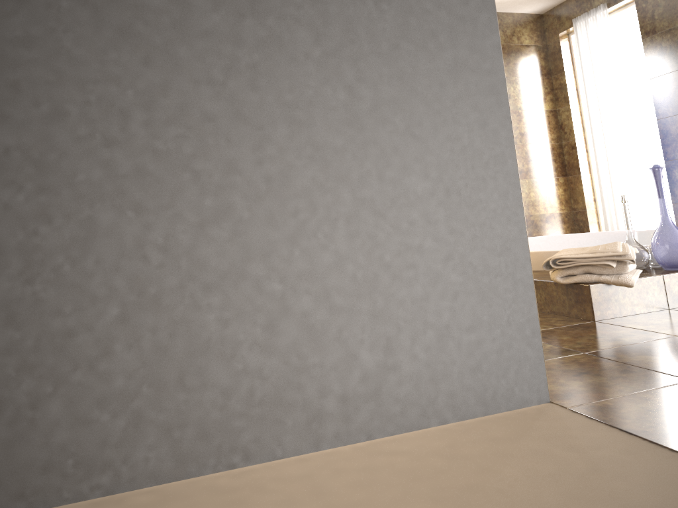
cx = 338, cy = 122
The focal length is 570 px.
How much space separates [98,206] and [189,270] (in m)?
0.19

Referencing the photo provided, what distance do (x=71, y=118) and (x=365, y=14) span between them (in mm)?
618

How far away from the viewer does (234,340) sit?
102 cm

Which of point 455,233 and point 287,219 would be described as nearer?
point 287,219

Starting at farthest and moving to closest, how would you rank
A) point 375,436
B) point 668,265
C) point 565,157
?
point 565,157 → point 668,265 → point 375,436

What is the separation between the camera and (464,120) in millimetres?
1257

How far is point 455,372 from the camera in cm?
114

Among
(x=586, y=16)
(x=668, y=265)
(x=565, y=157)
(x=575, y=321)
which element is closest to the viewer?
(x=575, y=321)

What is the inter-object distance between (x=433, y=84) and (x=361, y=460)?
733mm

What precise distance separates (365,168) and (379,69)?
22 cm

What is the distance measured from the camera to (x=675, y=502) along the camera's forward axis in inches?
29.8

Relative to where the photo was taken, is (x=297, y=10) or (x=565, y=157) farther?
(x=565, y=157)

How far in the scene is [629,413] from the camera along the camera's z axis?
1082 millimetres

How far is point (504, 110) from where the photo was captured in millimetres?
1295

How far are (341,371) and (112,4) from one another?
2.66 ft

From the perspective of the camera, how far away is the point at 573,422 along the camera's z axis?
1.07 metres

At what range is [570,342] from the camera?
5.54ft

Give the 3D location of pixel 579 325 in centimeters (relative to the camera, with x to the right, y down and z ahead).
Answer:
(81, 69, 194)

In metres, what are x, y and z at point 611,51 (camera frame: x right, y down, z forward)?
(2.53, -0.65, 5.30)

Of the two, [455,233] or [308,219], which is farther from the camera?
[455,233]

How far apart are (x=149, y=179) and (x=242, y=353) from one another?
13.9 inches

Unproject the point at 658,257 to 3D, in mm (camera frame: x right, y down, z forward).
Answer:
(1241, 526, 2223)

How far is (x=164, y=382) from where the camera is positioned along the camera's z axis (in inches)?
38.3
